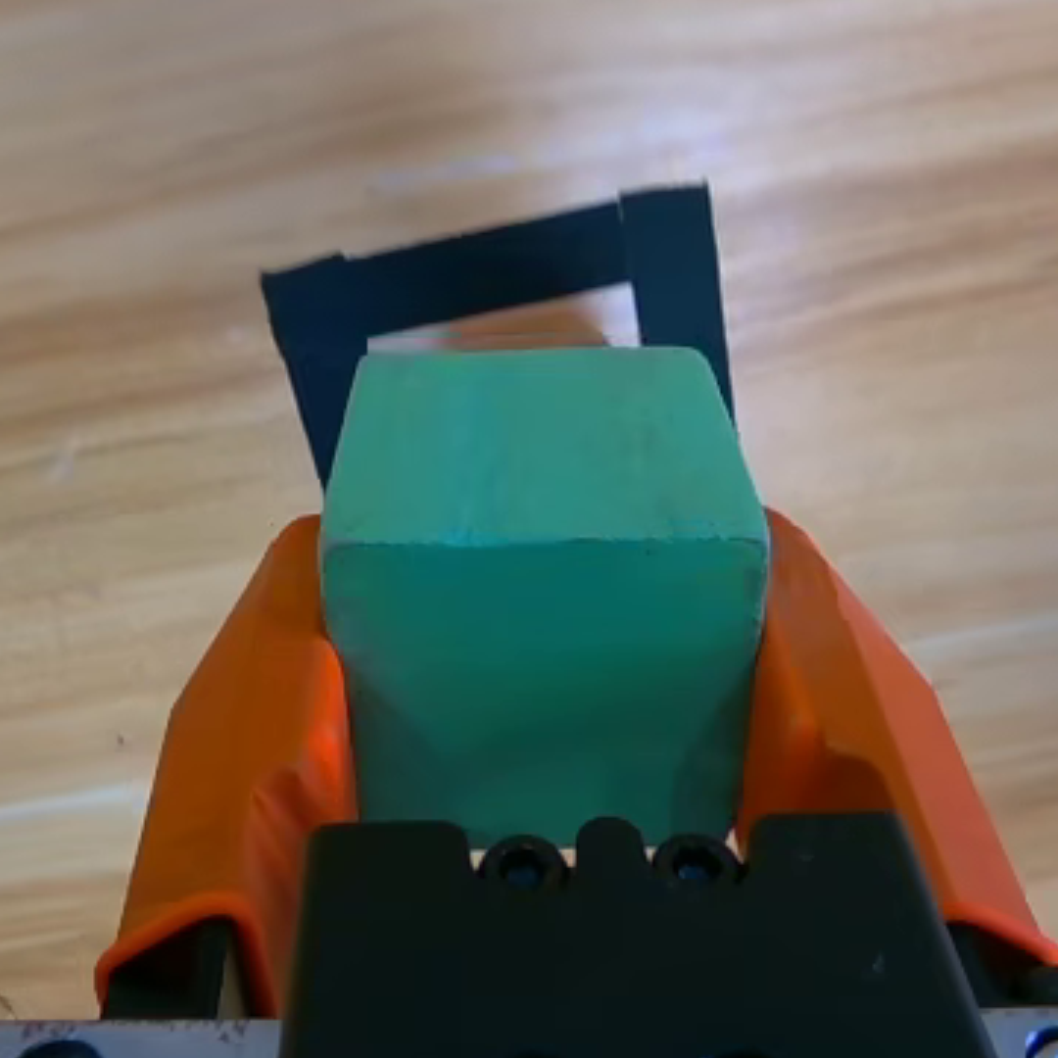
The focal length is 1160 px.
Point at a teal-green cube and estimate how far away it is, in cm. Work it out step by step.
Location: (542, 553)
Endpoints: (325, 598), (765, 591)
Span in pixels = √((765 - 325)² + (598 - 591)²) = 440 px
Actual span ≈ 4.4 cm
Depth = focal length · actual span / span in pixels = 1160 · 4.4 / 440 = 11.6 cm
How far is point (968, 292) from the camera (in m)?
0.27
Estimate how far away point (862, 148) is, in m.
0.25
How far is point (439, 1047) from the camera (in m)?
0.07
